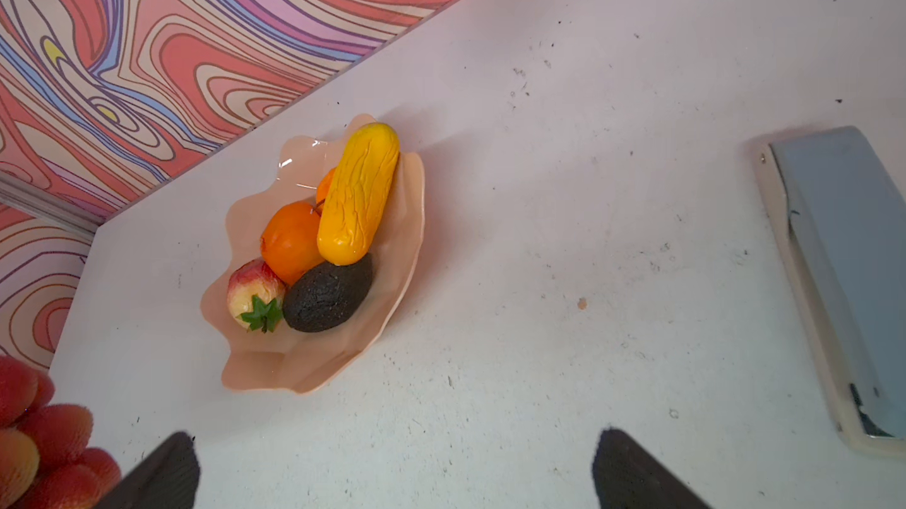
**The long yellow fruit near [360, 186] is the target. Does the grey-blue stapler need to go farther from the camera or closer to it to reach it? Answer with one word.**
farther

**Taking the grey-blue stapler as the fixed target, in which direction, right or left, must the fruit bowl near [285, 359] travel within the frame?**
right

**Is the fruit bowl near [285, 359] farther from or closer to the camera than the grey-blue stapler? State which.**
farther

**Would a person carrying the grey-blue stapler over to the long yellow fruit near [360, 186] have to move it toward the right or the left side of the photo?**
left

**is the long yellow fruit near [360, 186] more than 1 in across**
yes

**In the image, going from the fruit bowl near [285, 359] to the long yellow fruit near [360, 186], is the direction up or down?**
up

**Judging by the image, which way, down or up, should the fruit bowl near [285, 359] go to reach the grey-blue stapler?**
up

